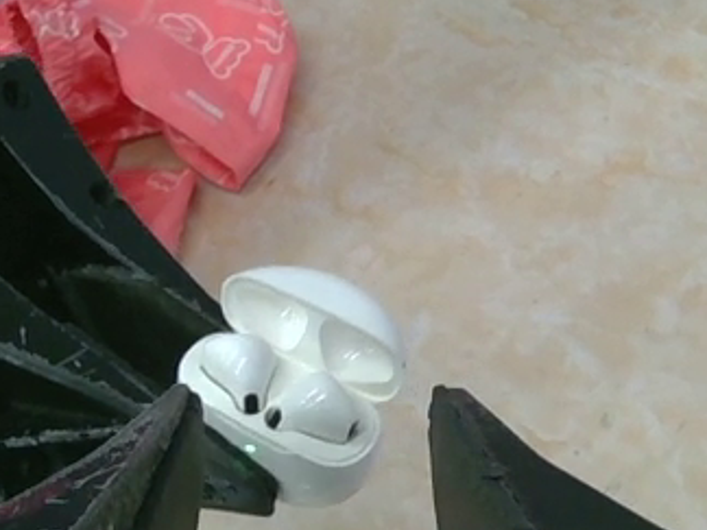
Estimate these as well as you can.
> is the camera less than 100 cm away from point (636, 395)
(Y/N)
Y
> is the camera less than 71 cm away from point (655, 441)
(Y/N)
Y
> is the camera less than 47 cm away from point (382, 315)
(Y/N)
Y
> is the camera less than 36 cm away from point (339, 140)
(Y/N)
N
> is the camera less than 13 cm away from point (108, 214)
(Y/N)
N
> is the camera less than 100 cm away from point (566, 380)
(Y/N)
Y
